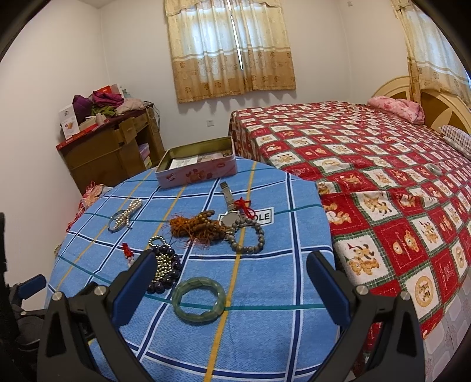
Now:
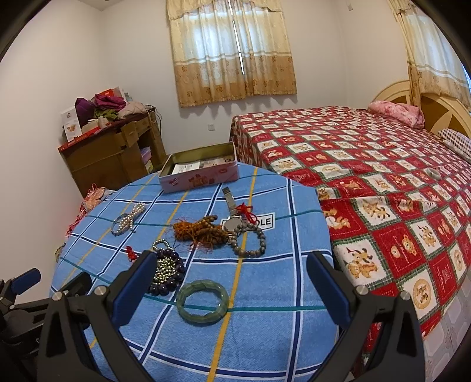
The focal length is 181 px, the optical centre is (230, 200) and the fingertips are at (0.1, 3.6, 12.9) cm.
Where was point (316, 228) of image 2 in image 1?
[316, 223]
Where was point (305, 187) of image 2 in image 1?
[305, 182]
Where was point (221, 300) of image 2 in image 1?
[218, 298]
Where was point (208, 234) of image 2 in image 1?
[205, 229]
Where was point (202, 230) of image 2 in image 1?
[199, 225]
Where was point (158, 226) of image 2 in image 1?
[155, 222]
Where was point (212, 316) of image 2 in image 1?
[209, 315]
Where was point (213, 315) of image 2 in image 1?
[210, 314]
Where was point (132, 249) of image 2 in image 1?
[128, 246]
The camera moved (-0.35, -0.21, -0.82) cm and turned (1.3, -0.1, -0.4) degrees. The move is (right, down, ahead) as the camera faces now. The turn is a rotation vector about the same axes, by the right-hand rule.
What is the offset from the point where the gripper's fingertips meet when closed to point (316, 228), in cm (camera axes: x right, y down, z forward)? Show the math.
Same point in image 1: (316, 223)
Lens distortion: small
Corrected for the turn = (316, 223) rotated by (-1.3, 0.1, 0.4) degrees = (316, 228)
Disparity in x = 316 - 316 = 0 px, too small to triangulate
Depth ≈ 24.7 cm
Right of the camera ≈ 12.9 cm
Down from the camera ≈ 4.1 cm
From the fingertips = (right, down, depth) - fingertips = (12.9, 4.1, 24.7) - (0.1, 3.6, 12.9) = (12.8, 0.5, 11.8) cm
Is that point where the fingertips would close? no
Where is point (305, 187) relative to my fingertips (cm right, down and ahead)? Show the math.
Same point in image 1: (305, 182)
Lens distortion: small
Corrected for the turn = (305, 182) rotated by (-1.3, 0.1, 0.4) degrees = (305, 187)
Disparity in x = 305 - 305 = 0 px, too small to triangulate
Depth ≈ 31.4 cm
Right of the camera ≈ 14.0 cm
Down from the camera ≈ -2.4 cm
From the fingertips = (right, down, depth) - fingertips = (14.0, -2.4, 31.4) - (0.1, 3.6, 12.9) = (13.9, -6.0, 18.5) cm
Is that point where the fingertips would close? no
